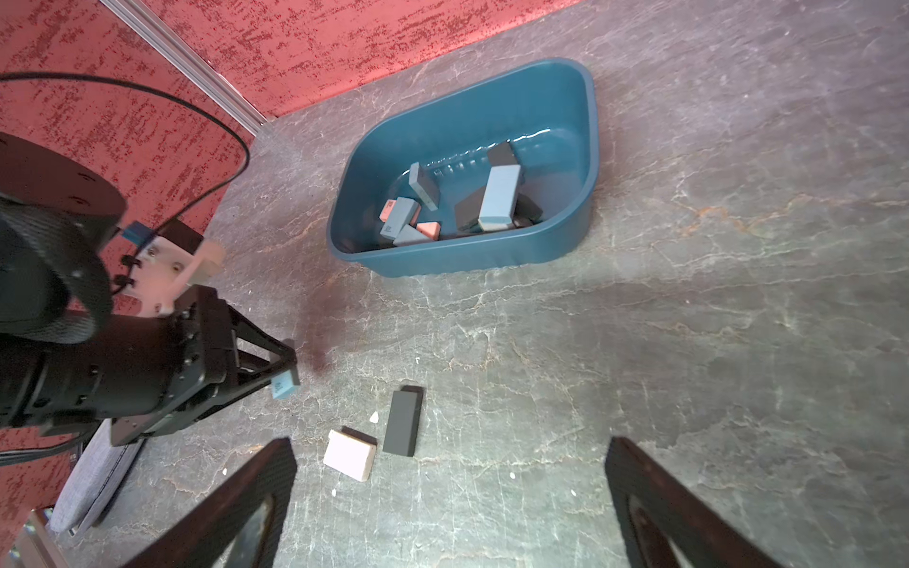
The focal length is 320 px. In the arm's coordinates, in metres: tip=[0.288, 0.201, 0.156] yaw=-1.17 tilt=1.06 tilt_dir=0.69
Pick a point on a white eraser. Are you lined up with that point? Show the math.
White eraser: at (348, 454)
Spot straight below the gripper: (552, 470)
Gap right in the picture ≈ -0.162 m
Gap up in the picture ≈ 0.011 m
Picture right, in the arm's axes = (cos(yaw), sin(yaw)) = (cos(-1.17), sin(-1.17)) = (0.390, -0.921)
Picture up, in the arm's axes = (-sin(yaw), cos(yaw)) = (0.921, 0.390)
Move = gap right · picture right + gap up · picture up = -0.162 · (0.390, -0.921) + 0.011 · (0.921, 0.390) = (-0.053, 0.153) m
Goal = tip + move = (0.288, 0.201) + (-0.053, 0.153) = (0.235, 0.354) m
Distance to move = √((-0.053)² + 0.153²) = 0.162 m
Lined up (within 0.02 m)? 0.162 ≥ 0.02, so no
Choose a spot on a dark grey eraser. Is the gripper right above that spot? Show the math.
Dark grey eraser: at (399, 442)
Spot straight below the gripper: (552, 470)
Gap right in the picture ≈ -0.113 m
Gap up in the picture ≈ 0.018 m
Picture right, in the arm's axes = (cos(yaw), sin(yaw)) = (cos(-1.17), sin(-1.17)) = (0.390, -0.921)
Picture up, in the arm's axes = (-sin(yaw), cos(yaw)) = (0.921, 0.390)
Move = gap right · picture right + gap up · picture up = -0.113 · (0.390, -0.921) + 0.018 · (0.921, 0.390) = (-0.027, 0.111) m
Goal = tip + move = (0.288, 0.201) + (-0.027, 0.111) = (0.261, 0.312) m
Distance to move = √((-0.027)² + 0.111²) = 0.114 m
Lined up (within 0.02 m)? 0.114 ≥ 0.02, so no
